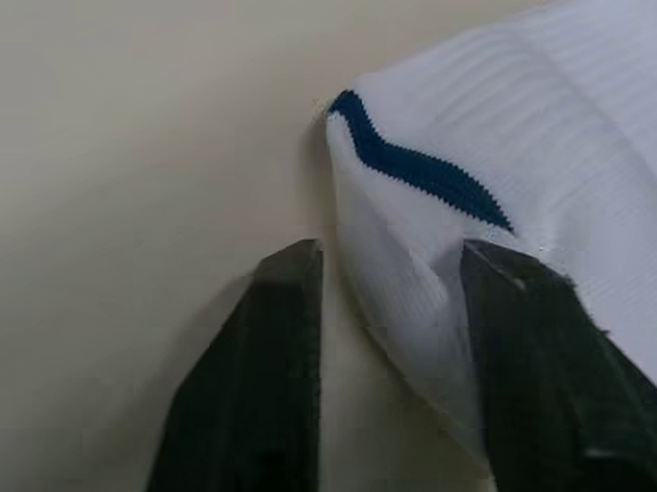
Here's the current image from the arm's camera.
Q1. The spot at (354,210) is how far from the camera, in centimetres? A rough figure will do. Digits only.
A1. 10

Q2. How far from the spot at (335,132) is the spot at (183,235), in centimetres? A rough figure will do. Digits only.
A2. 3

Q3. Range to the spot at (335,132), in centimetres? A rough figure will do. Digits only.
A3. 11

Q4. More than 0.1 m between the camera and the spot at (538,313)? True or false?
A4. False.

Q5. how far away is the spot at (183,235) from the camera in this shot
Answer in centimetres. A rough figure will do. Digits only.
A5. 11

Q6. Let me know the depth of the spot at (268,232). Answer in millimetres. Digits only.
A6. 108

